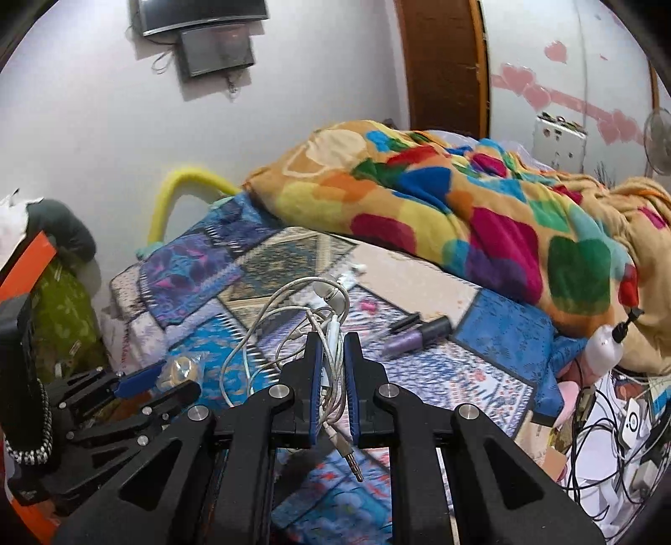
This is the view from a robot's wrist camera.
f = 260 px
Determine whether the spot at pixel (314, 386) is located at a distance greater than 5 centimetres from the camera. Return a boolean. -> True
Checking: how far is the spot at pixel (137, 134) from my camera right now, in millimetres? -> Roughly 784 millimetres.
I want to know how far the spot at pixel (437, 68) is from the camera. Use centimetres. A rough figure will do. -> Depth: 174 centimetres.
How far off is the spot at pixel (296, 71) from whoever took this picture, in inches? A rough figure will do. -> About 50 inches.
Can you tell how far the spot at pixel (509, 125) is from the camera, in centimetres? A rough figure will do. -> Looks like 127 centimetres.
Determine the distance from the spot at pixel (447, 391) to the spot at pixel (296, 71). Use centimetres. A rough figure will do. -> About 180 centimetres.
